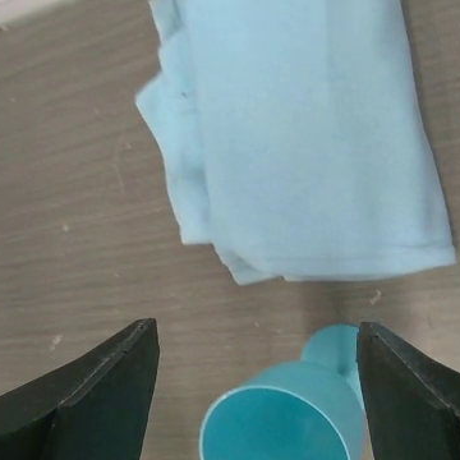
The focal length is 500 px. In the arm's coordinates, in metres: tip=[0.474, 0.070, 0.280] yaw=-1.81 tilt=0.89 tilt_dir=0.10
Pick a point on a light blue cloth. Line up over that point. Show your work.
Light blue cloth: at (279, 109)
Spot straight below the gripper: (389, 278)
Gap right in the image ≈ -0.067 m
Gap up in the image ≈ 0.122 m
Image right, in the arm's axes = (cos(yaw), sin(yaw)) = (cos(-1.81), sin(-1.81)) = (-0.237, -0.972)
Image up, in the arm's axes = (-sin(yaw), cos(yaw)) = (0.972, -0.237)
Move = gap right × image right + gap up × image up = -0.067 × (-0.237, -0.972) + 0.122 × (0.972, -0.237) = (0.134, 0.036) m
Target = tip + move = (0.474, 0.070) + (0.134, 0.036) = (0.608, 0.106) m
Length of the move = √(0.134² + 0.036²) = 0.139 m
Lined up to begin with (within 0.02 m)? 0.139 ≥ 0.02, so no
